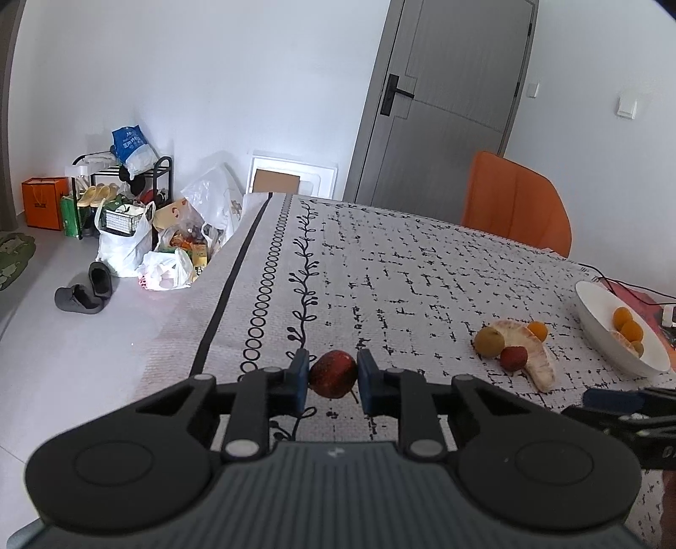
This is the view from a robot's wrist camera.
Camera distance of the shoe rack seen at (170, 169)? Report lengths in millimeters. Approx. 1510mm
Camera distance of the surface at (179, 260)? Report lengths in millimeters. Approx. 1228mm
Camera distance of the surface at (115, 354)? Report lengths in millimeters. Approx. 958mm
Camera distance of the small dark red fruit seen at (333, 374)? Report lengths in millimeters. Approx. 128mm
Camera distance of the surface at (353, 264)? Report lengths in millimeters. Approx. 336mm
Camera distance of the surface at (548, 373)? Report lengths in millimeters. Approx. 225mm
